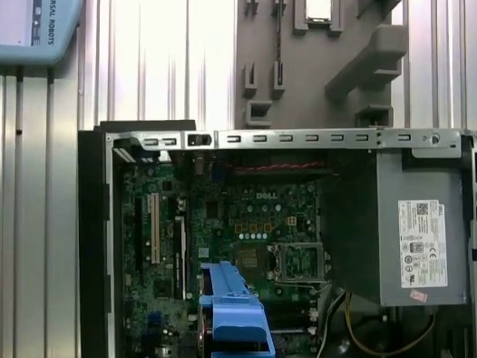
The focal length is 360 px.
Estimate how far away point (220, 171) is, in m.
0.442
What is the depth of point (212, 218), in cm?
45.3
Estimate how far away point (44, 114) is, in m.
0.471
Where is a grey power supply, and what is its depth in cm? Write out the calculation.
Location: (422, 235)
Opposite edges: (397, 151), (397, 305)
Apparent span = 305 - 151 = 154 px
Physical span ≈ 13.7 cm
Depth = focal length * physical span / apparent span = 360 * 13.7 / 154 = 32.0 cm
